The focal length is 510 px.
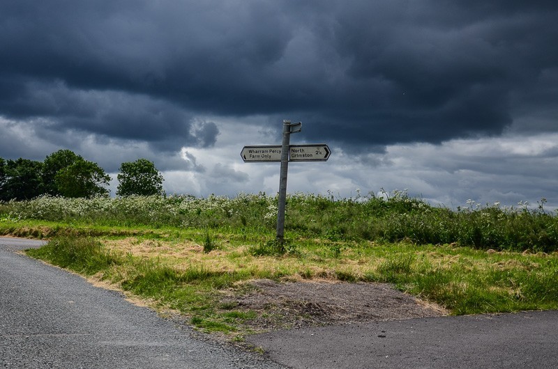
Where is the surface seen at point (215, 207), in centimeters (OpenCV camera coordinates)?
(-369, 137, 3011)

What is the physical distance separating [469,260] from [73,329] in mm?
11097

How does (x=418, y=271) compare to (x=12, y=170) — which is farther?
(x=12, y=170)

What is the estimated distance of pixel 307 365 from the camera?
5.93 meters

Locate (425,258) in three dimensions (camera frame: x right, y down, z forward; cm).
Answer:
(424, 215, 1491)

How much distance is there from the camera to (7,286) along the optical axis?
10125 mm

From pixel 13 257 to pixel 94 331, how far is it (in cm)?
894

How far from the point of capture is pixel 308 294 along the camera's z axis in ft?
29.8

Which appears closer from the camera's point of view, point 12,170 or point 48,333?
point 48,333

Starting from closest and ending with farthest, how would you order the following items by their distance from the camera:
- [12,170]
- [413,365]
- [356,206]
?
[413,365], [356,206], [12,170]

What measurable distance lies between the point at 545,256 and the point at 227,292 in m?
12.8

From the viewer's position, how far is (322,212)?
1047 inches

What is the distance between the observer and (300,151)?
14.1 metres

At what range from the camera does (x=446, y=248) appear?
60.2 feet

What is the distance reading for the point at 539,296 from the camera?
10234 mm

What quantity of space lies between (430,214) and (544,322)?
51.5 ft

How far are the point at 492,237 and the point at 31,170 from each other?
65374 millimetres

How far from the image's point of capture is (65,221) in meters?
28.6

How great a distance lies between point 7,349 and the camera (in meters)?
6.27

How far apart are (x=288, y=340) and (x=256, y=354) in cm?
70

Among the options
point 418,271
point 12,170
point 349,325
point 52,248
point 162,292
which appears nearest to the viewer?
point 349,325

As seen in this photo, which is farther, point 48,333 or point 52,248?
point 52,248

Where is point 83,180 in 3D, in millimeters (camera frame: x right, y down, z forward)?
(-22643, -444, 59531)
